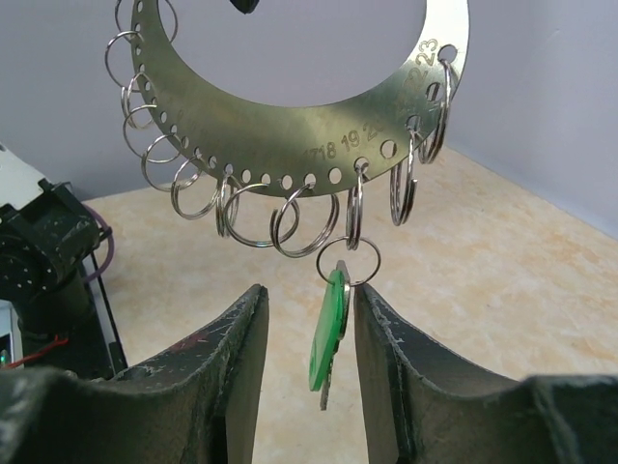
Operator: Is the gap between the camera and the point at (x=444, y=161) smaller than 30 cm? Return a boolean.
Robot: False
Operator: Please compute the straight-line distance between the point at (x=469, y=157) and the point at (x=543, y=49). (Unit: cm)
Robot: Approx. 23.9 cm
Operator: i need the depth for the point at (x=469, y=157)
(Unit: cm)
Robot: Approx. 86.4 cm
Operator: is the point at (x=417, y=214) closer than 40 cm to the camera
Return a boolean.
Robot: False
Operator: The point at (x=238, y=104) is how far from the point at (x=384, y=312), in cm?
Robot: Approx. 7.4 cm
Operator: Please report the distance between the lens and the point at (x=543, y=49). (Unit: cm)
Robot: Approx. 68.7 cm
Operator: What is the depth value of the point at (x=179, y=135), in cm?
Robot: Approx. 14.4 cm
